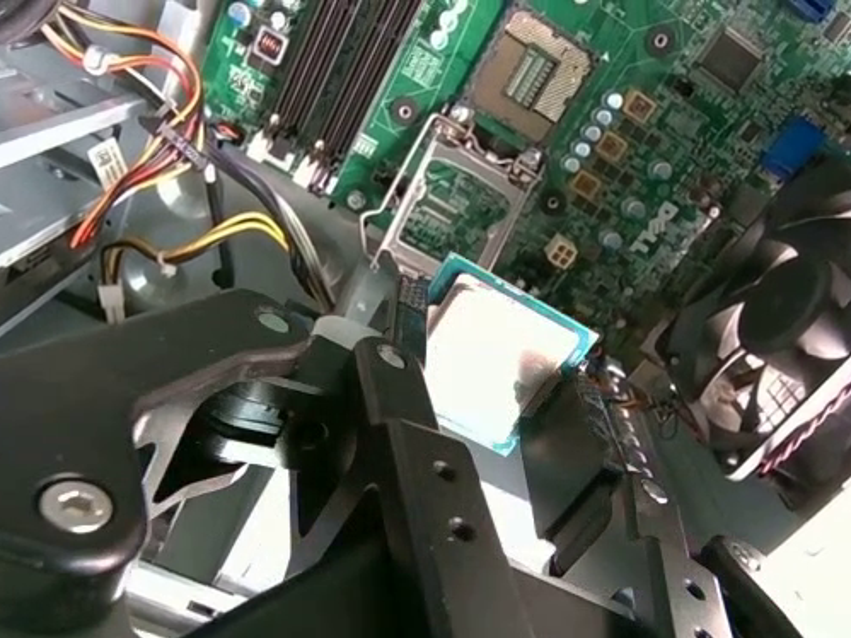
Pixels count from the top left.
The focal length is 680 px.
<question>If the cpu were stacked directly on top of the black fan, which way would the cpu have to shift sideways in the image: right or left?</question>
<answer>right</answer>
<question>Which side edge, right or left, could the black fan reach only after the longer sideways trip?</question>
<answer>left</answer>
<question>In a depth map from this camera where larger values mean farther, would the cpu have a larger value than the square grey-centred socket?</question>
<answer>no</answer>
